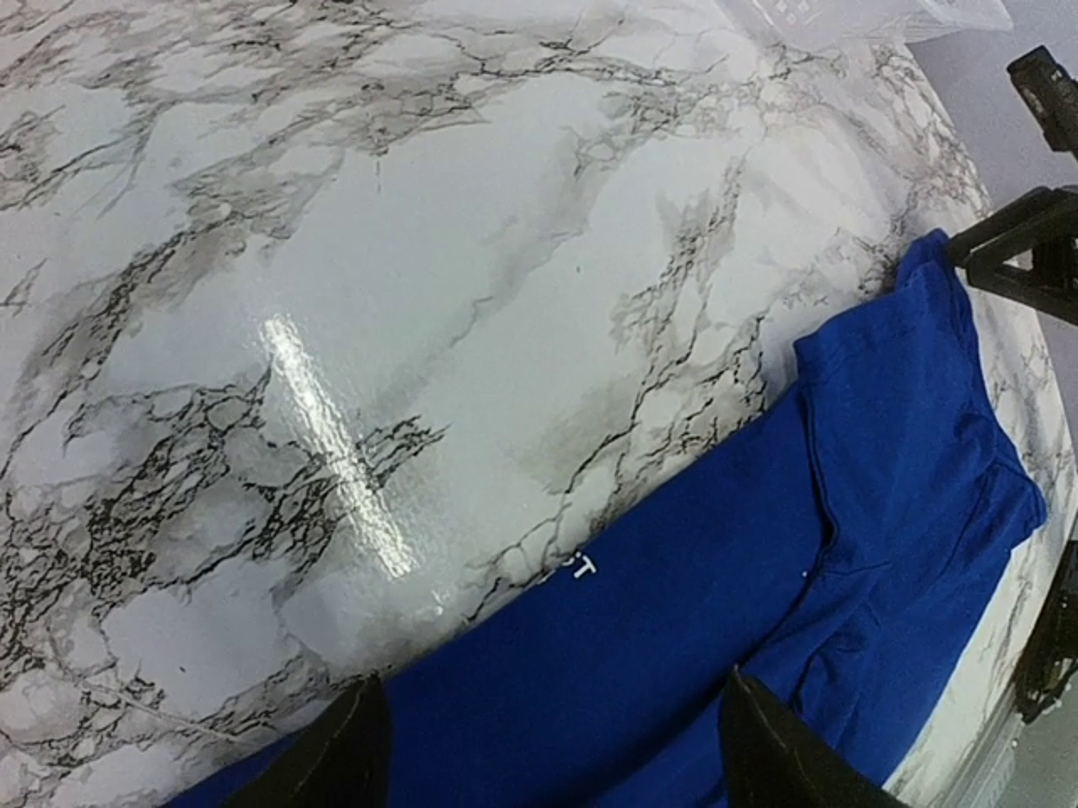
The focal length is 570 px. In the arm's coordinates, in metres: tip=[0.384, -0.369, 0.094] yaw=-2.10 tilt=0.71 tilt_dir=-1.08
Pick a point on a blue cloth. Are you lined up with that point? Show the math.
Blue cloth: pixel (829, 554)
Spot straight below the gripper: (455, 632)
Gap right in the image ≈ 0.147 m
Gap up in the image ≈ 0.013 m
Image right, in the arm's axes = (cos(yaw), sin(yaw)) = (cos(-2.10), sin(-2.10)) = (-0.505, -0.863)
Image up, in the arm's axes = (-sin(yaw), cos(yaw)) = (0.863, -0.505)
Move = gap right × image right + gap up × image up = 0.147 × (-0.505, -0.863) + 0.013 × (0.863, -0.505) = (-0.063, -0.133) m
Target = tip + move = (0.384, -0.369) + (-0.063, -0.133) = (0.321, -0.502) m
Length of the move = √((-0.063)² + (-0.133)²) = 0.147 m
Lined up (within 0.02 m)? 0.147 ≥ 0.02, so no
